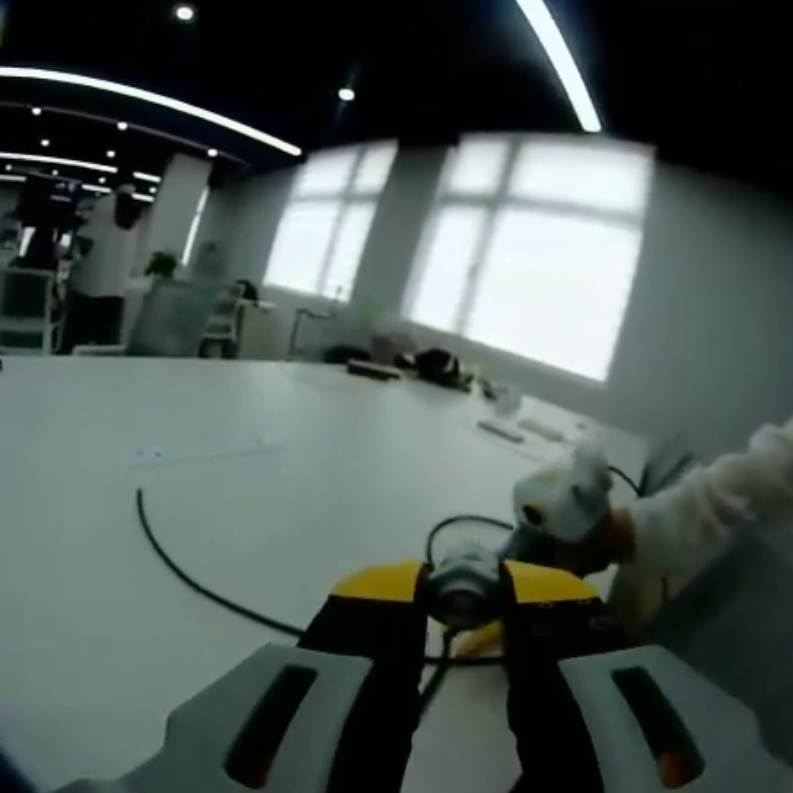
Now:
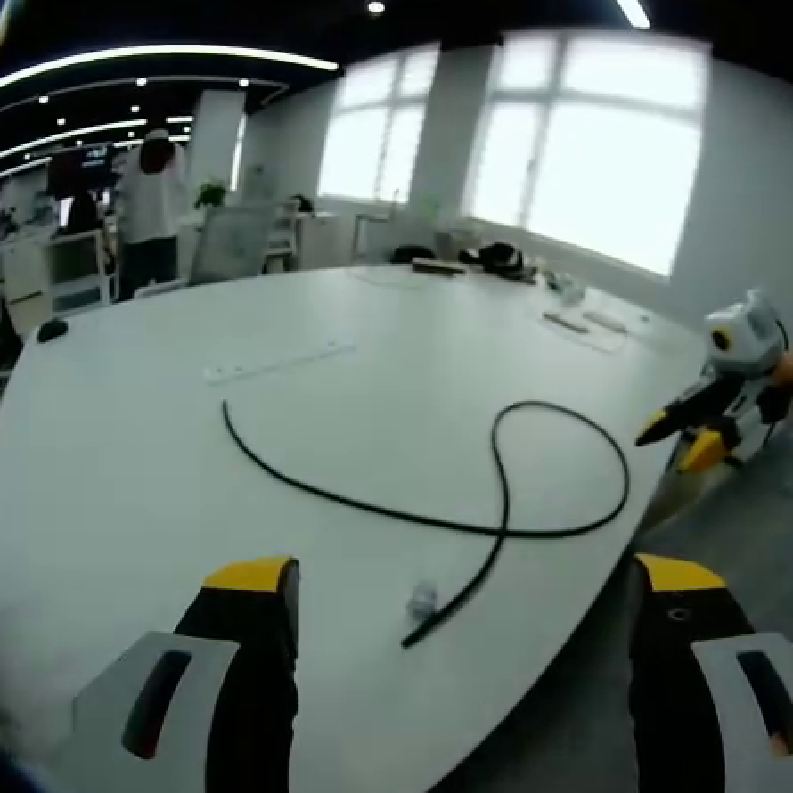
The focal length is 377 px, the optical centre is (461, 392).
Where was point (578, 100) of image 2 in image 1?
[523, 206]
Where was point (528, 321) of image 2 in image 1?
[462, 430]
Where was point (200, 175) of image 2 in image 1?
[155, 241]
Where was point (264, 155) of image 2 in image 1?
[218, 234]
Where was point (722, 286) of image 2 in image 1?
[656, 393]
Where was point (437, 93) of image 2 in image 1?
[389, 192]
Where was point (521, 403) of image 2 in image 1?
[457, 518]
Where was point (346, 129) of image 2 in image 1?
[299, 219]
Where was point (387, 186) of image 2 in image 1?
[331, 282]
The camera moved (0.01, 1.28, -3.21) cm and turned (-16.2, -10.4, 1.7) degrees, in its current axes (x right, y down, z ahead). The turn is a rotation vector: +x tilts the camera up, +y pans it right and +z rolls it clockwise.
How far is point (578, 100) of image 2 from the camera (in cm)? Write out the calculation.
In image 1: (523, 206)
Lens distortion: too large to triangulate
Depth: about 190.8 cm
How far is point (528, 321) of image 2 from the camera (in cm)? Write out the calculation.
In image 1: (462, 430)
Lens distortion: small
With the camera's turn undone = (462, 430) rotated by (16.2, 10.4, -1.7) degrees = (532, 321)
Shift in x = 532 - 528 = 4 px, too small to triangulate
Depth: about 107.5 cm
